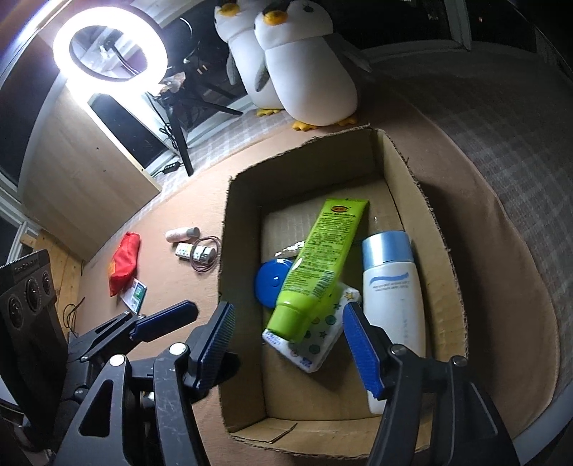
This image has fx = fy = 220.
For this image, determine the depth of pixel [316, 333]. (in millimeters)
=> 157 mm
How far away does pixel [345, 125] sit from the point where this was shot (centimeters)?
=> 28.7 cm
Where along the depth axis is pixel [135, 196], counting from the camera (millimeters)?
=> 460 mm
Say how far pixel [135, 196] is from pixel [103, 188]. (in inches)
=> 4.2 in
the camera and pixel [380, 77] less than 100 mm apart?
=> No
